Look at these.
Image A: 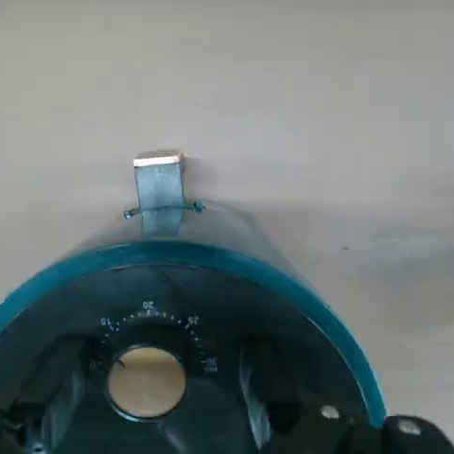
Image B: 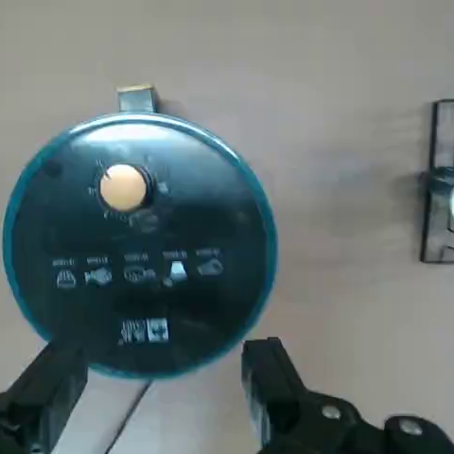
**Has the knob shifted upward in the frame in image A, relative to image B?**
No.

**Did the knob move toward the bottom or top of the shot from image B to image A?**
Bottom.

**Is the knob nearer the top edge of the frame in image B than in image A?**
Yes.

